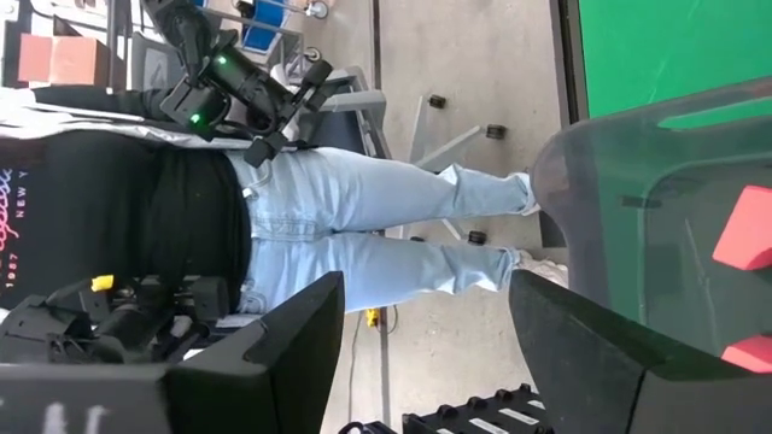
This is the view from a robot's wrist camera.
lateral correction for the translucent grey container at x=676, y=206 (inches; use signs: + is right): 5.0
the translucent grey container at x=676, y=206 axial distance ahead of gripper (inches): 3.2
